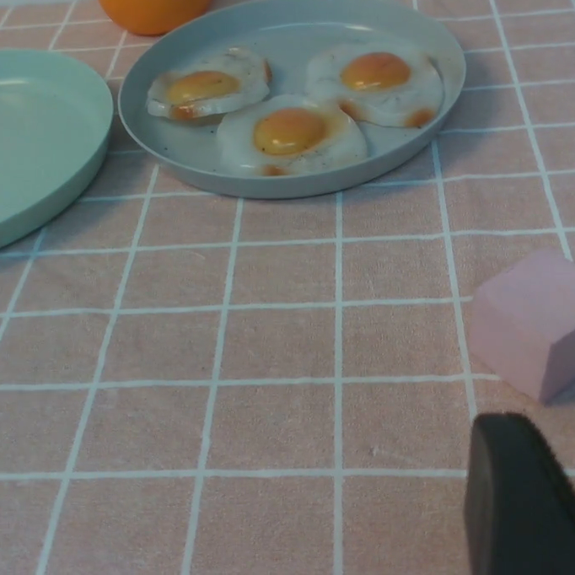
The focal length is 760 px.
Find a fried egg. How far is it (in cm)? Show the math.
Pixel: (378, 76)
Endpoints: (306, 80), (443, 86)
Span in the image = sqrt((443 - 306)^2 + (86 - 80)^2) = 137 px
True span: about 7.6 cm
Distance = focal length * true span / span in the image = 760 * 7.6 / 137 = 42.2 cm
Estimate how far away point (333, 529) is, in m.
0.25
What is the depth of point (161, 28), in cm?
50.5
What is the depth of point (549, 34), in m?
0.46
